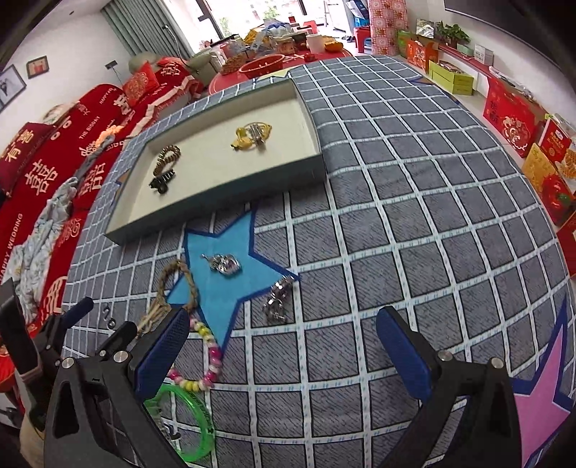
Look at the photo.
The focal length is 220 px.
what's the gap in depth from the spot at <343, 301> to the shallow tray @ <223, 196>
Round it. approx. 5 centimeters
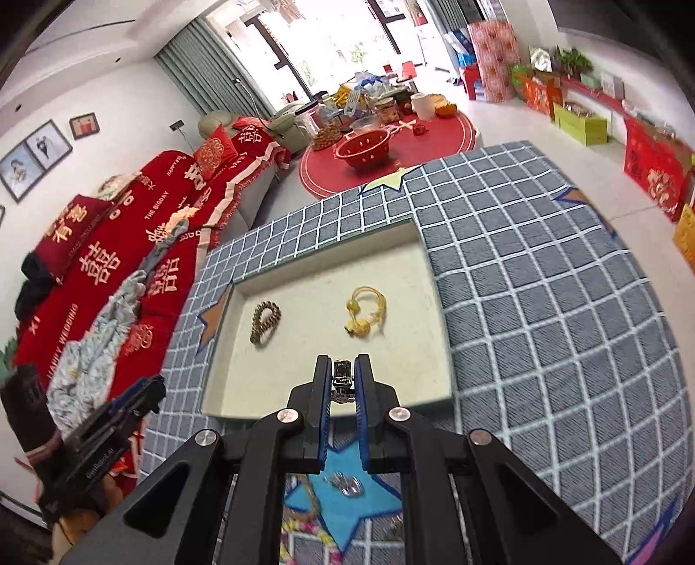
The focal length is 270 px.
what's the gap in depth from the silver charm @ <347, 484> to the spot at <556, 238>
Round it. approx. 3 centimeters
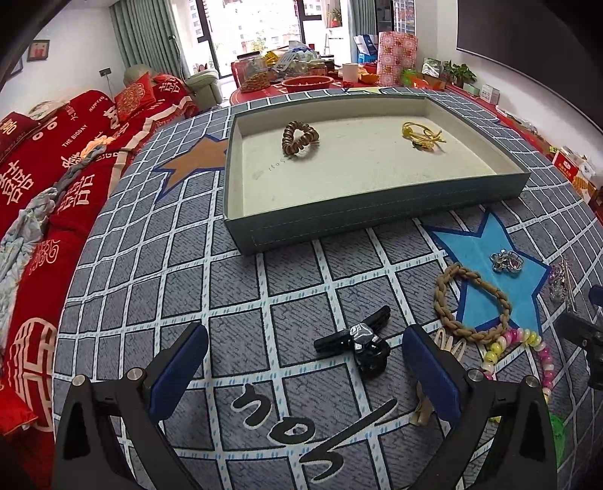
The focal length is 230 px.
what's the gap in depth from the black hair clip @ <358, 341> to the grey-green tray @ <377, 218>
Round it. approx. 5 centimeters
